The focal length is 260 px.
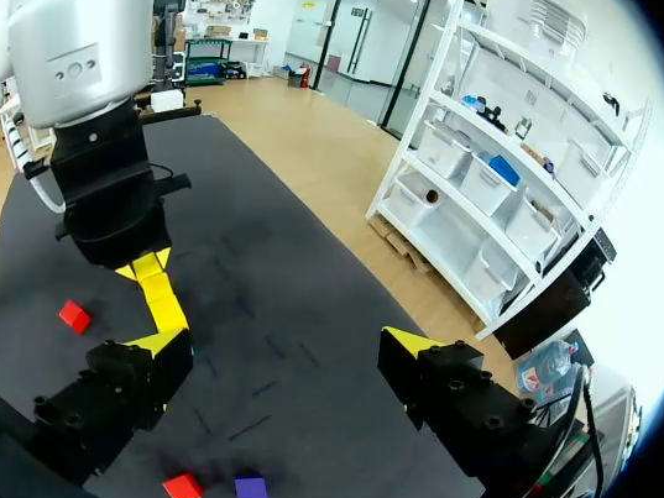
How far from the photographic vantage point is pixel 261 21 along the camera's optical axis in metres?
2.498

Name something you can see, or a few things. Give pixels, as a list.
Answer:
- red cube (182, 487)

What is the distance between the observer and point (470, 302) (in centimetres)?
139.8

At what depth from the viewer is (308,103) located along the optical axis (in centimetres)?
307.8

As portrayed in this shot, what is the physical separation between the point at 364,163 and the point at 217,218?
2.114m

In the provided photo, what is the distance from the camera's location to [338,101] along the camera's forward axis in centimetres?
345.6

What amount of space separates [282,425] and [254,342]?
0.115 m

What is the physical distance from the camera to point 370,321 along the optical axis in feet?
1.287

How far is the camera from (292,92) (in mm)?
3232

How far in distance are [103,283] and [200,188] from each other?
27.2 cm

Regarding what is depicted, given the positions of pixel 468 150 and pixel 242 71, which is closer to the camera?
pixel 468 150

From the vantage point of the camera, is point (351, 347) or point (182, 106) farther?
point (182, 106)

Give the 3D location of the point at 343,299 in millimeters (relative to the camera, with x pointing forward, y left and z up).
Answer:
(404, -18, -79)

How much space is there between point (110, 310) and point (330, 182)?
1831 mm

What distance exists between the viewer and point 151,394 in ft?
0.191

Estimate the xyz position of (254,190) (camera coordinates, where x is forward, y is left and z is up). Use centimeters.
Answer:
(50.6, 15.7, 11.9)

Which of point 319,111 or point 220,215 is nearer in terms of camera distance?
point 220,215

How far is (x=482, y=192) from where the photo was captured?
1162 mm
